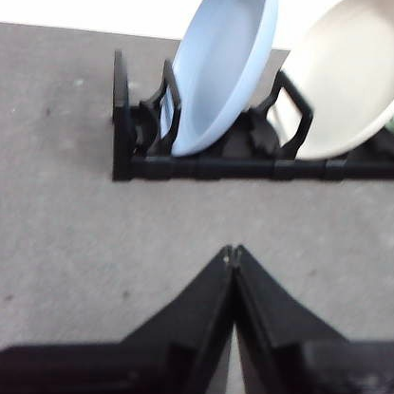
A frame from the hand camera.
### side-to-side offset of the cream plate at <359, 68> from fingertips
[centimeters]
right by 13.5

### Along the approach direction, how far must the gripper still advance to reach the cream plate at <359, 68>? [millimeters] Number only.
370

